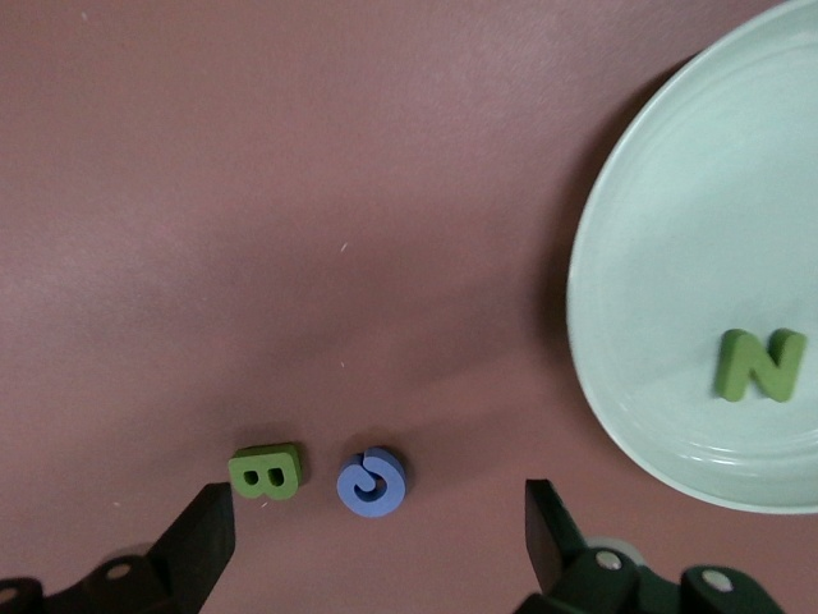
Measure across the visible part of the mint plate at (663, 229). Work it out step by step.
Actual span ≈ 16.6 cm
Opposite edges: (692, 60), (692, 495)
Apparent span = 495 - 60 = 435 px
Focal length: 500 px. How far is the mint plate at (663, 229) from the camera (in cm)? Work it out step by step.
Distance = focal length * actual span / apparent span = 500 * 16.6 / 435 = 19.1 cm
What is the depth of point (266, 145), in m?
0.197
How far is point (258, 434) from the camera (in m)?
0.231
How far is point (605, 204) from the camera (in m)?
0.182
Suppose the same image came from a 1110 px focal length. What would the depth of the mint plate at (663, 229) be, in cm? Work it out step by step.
Distance = focal length * actual span / apparent span = 1110 * 16.6 / 435 = 42.4 cm
